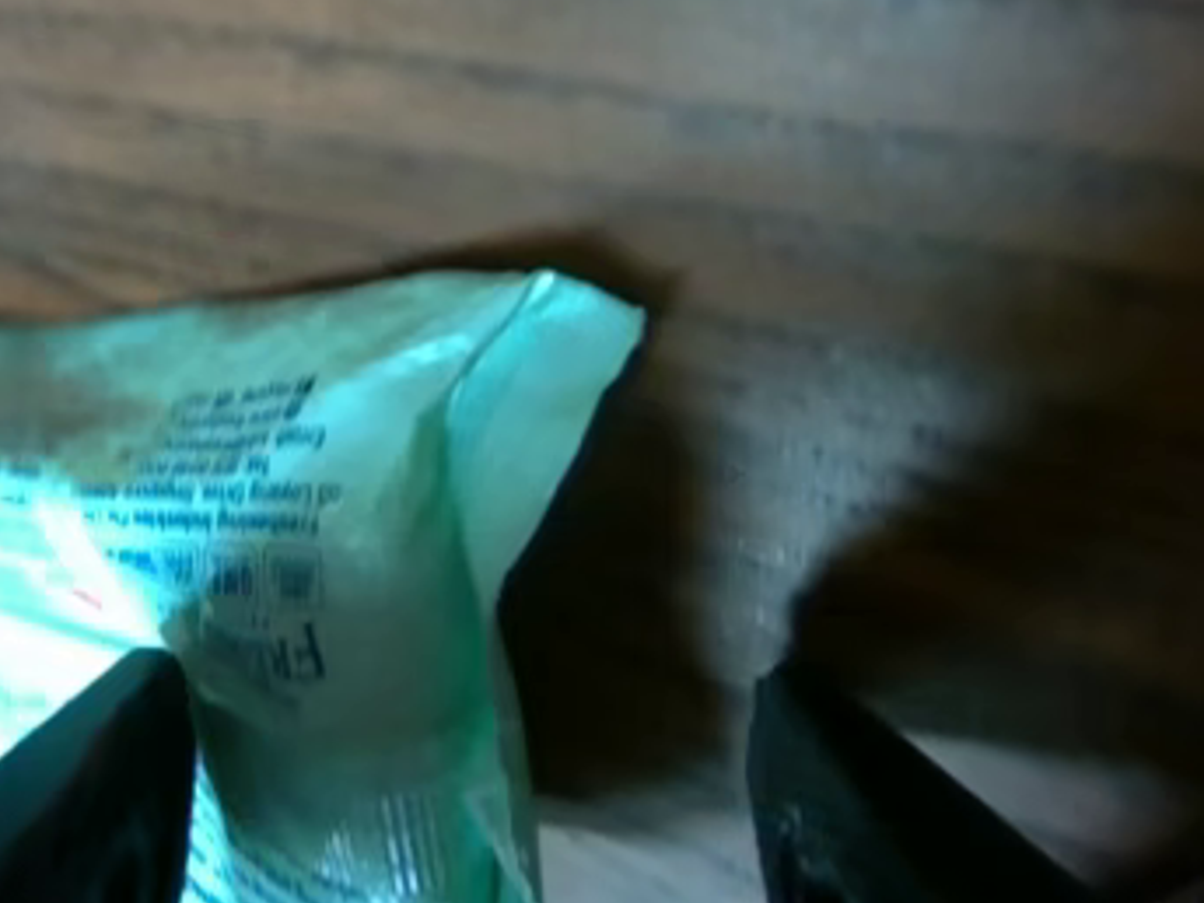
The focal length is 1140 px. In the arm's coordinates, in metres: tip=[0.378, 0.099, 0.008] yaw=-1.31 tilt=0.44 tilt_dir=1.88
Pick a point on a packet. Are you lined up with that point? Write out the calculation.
Packet: pixel (232, 481)
Spot straight below the gripper: (487, 702)
Offset right in the image ≈ -0.024 m
Offset up in the image ≈ 0.016 m
Image right, in the arm's axes = (cos(yaw), sin(yaw)) = (cos(-1.31), sin(-1.31)) = (0.258, -0.966)
Image up, in the arm's axes = (-sin(yaw), cos(yaw)) = (0.966, 0.258)
Move = offset right × image right + offset up × image up = -0.024 × (0.258, -0.966) + 0.016 × (0.966, 0.258) = (0.009, 0.027) m
New position = tip + move = (0.378, 0.099) + (0.009, 0.027) = (0.387, 0.126) m
Distance to move = √(0.009² + 0.027²) = 0.028 m
Lined up (within 0.02 m)? 0.028 ≥ 0.02, so no
